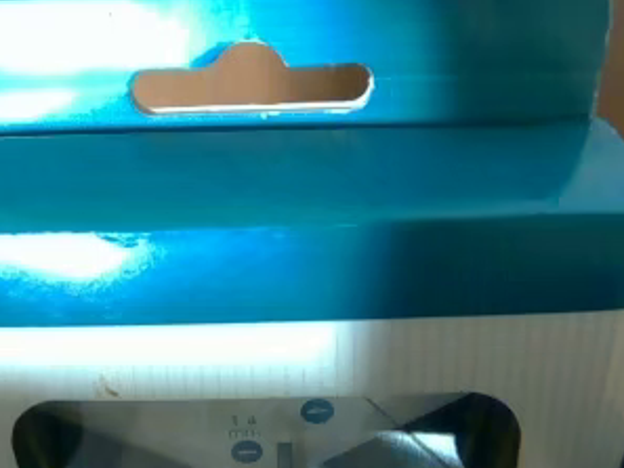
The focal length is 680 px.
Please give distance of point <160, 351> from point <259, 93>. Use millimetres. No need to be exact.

172 mm

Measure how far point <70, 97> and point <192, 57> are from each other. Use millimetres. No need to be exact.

14 mm

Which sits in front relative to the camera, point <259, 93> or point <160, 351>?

Point <160, 351>

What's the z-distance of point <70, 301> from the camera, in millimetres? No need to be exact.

60 mm

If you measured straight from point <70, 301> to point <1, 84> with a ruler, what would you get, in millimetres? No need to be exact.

26 mm

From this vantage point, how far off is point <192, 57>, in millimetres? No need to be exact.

70 mm

